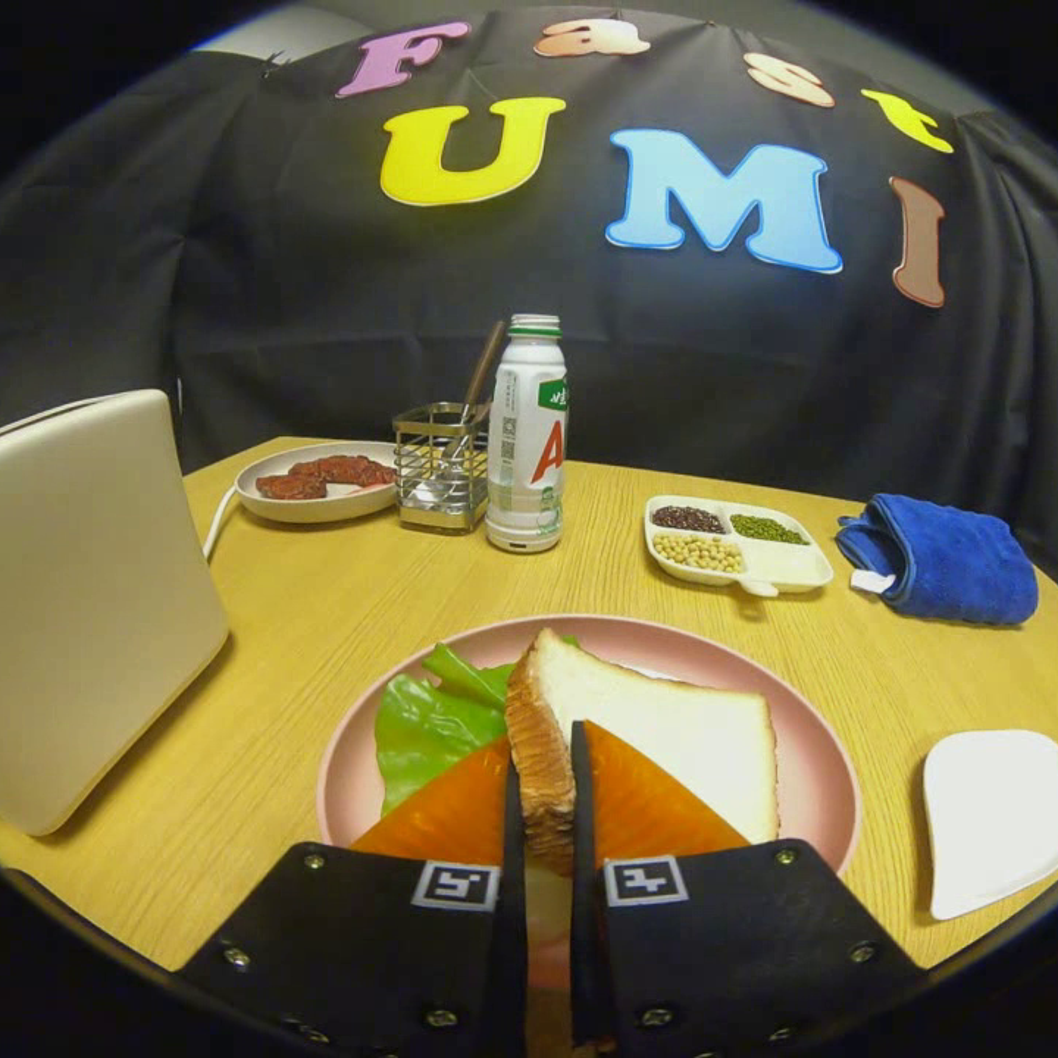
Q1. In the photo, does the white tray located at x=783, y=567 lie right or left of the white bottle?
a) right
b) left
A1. a) right

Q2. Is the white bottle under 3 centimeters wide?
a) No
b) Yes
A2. a) No

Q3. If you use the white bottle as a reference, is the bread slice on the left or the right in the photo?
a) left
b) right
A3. b) right

